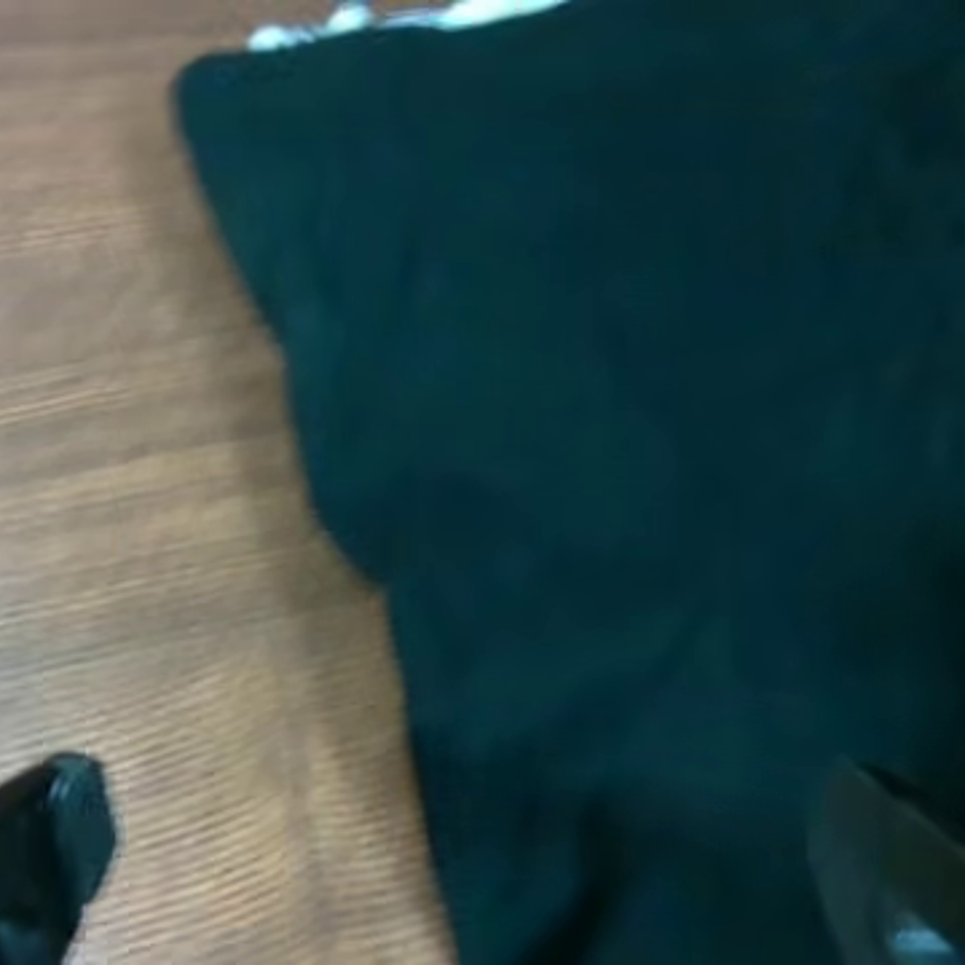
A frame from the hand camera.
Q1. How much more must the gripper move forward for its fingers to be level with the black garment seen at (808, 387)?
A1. ~123 mm

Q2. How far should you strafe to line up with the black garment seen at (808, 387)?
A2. right: 80 mm

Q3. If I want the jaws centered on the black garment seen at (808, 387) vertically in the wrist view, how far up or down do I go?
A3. up: 6 mm

